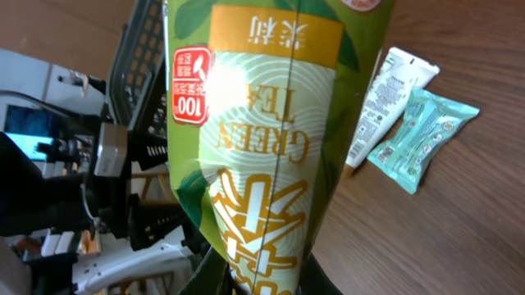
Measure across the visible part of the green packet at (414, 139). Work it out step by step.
Real size ≈ 13.0 cm
Endpoints: (387, 174), (447, 98)
Size in pixels = √((447 − 387)² + (174 − 98)²) = 97 px
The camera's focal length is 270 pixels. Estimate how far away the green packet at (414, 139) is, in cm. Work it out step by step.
Depth = focal length × real size ÷ size in pixels = 270 × 13.0 ÷ 97 = 36.2 cm
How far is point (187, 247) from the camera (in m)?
0.486
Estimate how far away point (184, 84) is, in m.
0.066
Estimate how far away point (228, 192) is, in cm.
6.3
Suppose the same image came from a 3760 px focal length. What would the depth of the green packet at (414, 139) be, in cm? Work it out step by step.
Depth = focal length × real size ÷ size in pixels = 3760 × 13.0 ÷ 97 = 503.9 cm
